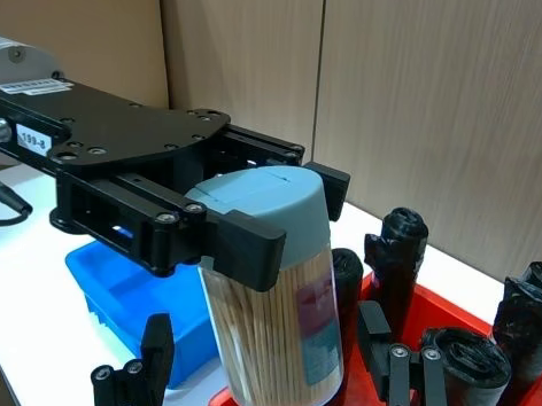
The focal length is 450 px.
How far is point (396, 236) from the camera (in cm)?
39.4
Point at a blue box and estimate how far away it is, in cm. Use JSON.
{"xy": [126, 293], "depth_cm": 53.4}
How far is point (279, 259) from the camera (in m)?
0.13
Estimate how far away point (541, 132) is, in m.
0.47
